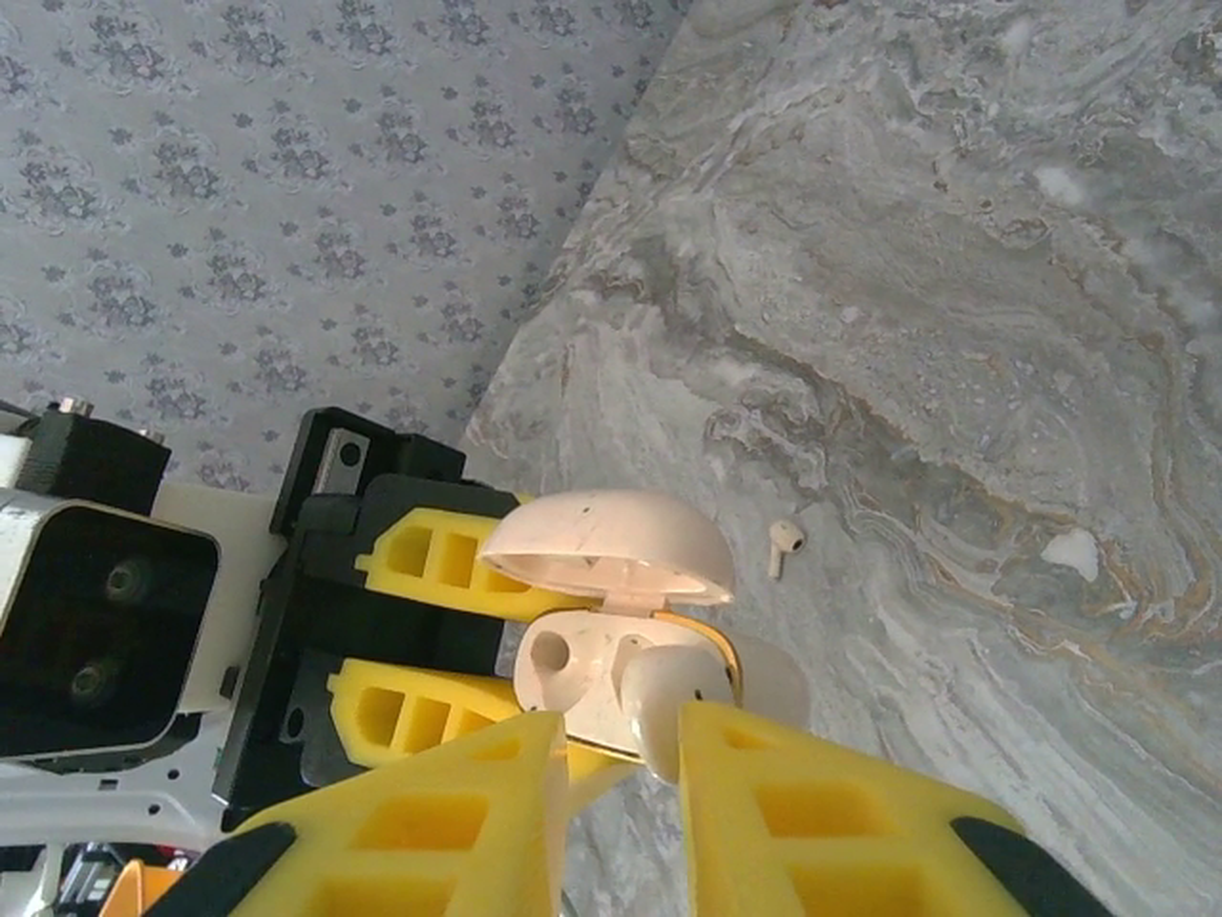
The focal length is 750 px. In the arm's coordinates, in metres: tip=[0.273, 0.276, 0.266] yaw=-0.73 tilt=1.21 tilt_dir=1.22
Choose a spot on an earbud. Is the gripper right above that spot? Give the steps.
Earbud: at (663, 677)
Going straight down, the gripper lands at: (1167, 873)
Offset right in the picture ≈ -0.006 m
Offset up in the picture ≈ 0.013 m
Picture right, in the arm's axes = (cos(yaw), sin(yaw)) = (cos(-0.73), sin(-0.73)) = (0.745, -0.667)
Picture up, in the arm's axes = (-sin(yaw), cos(yaw)) = (0.667, 0.745)
Move = offset right × picture right + offset up × picture up = -0.006 × (0.745, -0.667) + 0.013 × (0.667, 0.745) = (0.004, 0.014) m
Goal = tip + move = (0.273, 0.276) + (0.004, 0.014) = (0.277, 0.290) m
Length of the move = √(0.004² + 0.014²) = 0.015 m
Lined up (within 0.02 m)? 0.015 < 0.02, so yes
